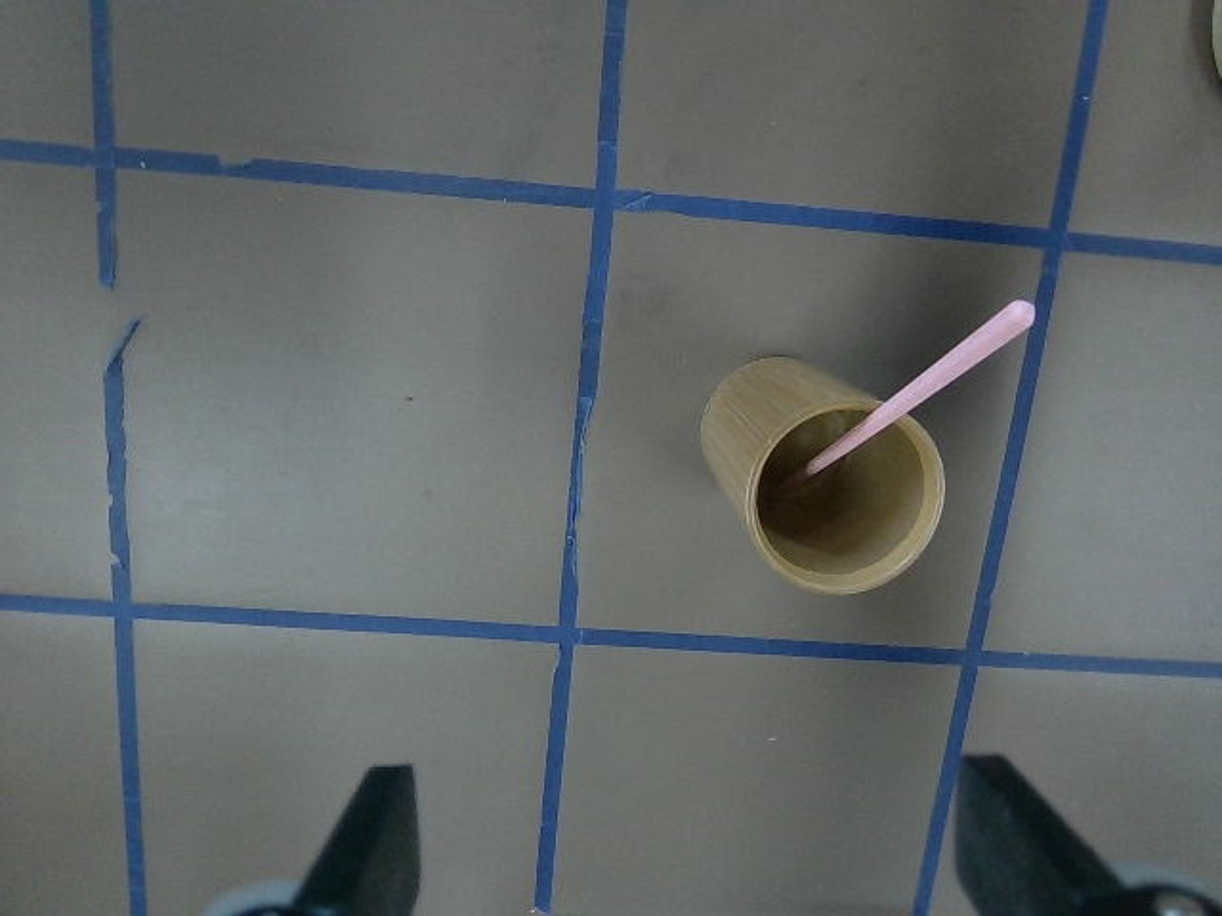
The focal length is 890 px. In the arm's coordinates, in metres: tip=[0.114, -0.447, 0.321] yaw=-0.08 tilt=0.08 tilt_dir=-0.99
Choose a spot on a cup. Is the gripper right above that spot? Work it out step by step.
Cup: pixel (842, 533)
Spot straight below the gripper: (609, 462)
Error right in the image ≈ 0.105 m
Error up in the image ≈ -0.023 m
Image right, in the arm's axes = (cos(yaw), sin(yaw)) = (cos(-0.08), sin(-0.08)) = (0.997, -0.080)
Image up, in the arm's axes = (-sin(yaw), cos(yaw)) = (0.080, 0.997)
Move = error right * image right + error up * image up = 0.105 * (0.997, -0.080) + (-0.023) * (0.080, 0.997) = (0.103, -0.031) m
Target = tip + move = (0.114, -0.447) + (0.103, -0.031) = (0.217, -0.478) m
Length of the move = sqrt(0.103^2 + (-0.031)^2) = 0.108 m
Lined up (within 0.02 m)? 0.108 >= 0.02, so no
